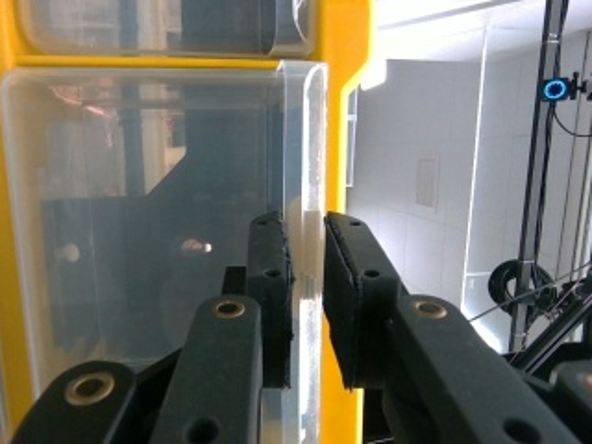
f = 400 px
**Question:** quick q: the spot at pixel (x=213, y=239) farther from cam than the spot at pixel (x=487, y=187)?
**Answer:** no

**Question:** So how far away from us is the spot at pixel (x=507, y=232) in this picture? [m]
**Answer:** 1.9 m.

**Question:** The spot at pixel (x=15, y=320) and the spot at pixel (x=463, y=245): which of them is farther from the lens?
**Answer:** The spot at pixel (x=463, y=245), I'd say.

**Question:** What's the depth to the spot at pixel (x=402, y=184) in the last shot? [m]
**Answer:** It's about 2.5 m away.

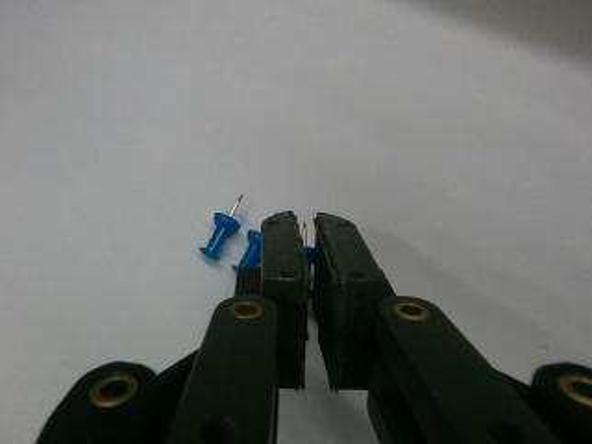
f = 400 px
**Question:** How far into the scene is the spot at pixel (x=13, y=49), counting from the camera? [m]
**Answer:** Roughly 0.2 m.

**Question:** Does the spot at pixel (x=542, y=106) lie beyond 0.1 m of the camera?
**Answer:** yes

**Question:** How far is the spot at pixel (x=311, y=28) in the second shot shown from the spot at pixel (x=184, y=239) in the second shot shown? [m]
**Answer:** ~0.1 m

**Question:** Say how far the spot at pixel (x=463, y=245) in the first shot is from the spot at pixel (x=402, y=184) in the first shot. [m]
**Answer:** The distance is about 0.5 m.

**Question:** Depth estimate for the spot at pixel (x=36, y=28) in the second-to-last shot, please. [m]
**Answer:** About 0.1 m from the camera.

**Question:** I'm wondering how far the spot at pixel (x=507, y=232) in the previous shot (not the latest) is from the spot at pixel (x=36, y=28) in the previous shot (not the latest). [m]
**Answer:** ~2.1 m

